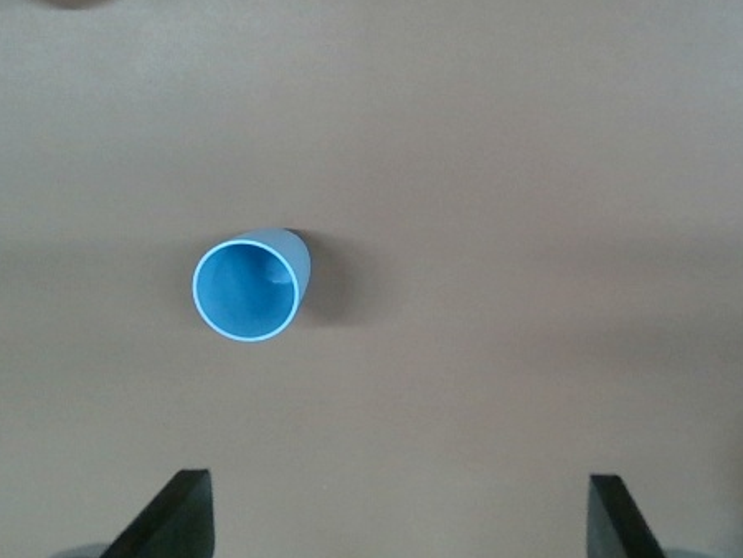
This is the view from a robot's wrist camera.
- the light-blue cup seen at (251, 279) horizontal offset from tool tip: Left by 15.6 centimeters
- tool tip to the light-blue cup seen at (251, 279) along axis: 39.2 centimeters
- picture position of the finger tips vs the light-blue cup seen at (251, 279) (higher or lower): Lower
